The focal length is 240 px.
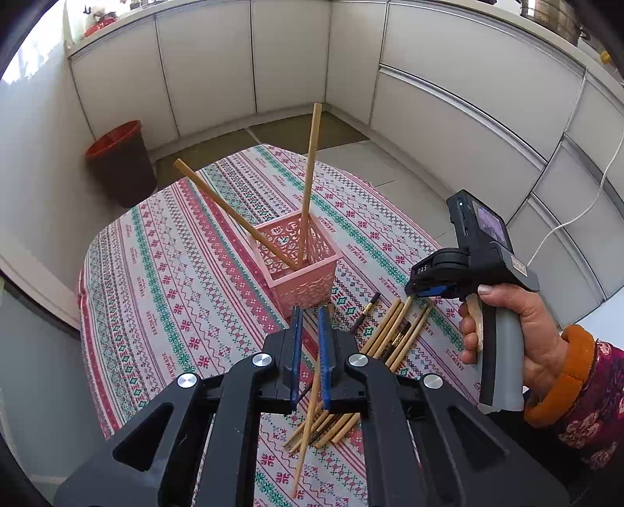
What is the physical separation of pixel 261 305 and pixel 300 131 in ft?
3.367

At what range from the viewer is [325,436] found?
0.208 m

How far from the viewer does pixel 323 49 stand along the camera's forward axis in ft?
2.896

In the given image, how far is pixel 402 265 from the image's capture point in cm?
34.6

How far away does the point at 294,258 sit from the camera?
31.8cm

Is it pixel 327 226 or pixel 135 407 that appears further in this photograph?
pixel 327 226

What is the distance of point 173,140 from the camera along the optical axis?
2.996ft

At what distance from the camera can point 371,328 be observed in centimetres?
29.0

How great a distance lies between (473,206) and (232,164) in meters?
0.442

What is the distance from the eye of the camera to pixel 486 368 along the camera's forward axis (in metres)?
0.142

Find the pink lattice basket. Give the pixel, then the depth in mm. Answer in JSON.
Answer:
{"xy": [304, 280], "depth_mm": 239}

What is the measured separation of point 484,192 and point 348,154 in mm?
587

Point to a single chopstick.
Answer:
(308, 429)

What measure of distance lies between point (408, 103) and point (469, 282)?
0.829 m

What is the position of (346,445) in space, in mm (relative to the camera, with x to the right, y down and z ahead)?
(38, 214, 205)

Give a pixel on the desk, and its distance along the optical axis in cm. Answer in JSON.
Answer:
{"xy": [176, 273], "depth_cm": 32.4}

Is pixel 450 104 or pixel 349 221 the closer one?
pixel 349 221

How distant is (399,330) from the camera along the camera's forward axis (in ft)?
0.941

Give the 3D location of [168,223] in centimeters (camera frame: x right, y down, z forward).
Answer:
(-25.8, -5.7, 37.5)
